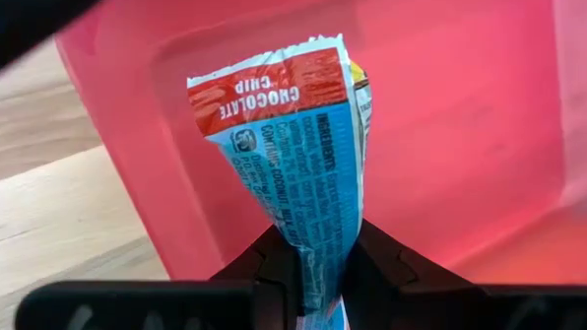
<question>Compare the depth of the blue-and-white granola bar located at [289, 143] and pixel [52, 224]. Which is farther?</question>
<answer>Pixel [52, 224] is further.</answer>
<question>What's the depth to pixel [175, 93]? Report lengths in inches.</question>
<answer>Its depth is about 5.5 inches.</answer>
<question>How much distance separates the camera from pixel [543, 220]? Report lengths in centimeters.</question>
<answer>The depth is 23.3 centimeters.</answer>
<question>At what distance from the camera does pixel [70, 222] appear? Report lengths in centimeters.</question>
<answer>That's 13.4 centimeters.</answer>
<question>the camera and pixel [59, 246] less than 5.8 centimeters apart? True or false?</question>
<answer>false</answer>
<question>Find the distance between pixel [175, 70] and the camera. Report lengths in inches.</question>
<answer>Maybe 5.5 inches.</answer>
